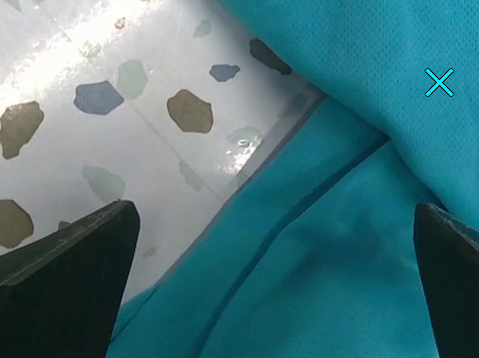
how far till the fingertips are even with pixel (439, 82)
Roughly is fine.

Looks like 4 cm.

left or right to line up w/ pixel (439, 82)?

From what I can see, right.

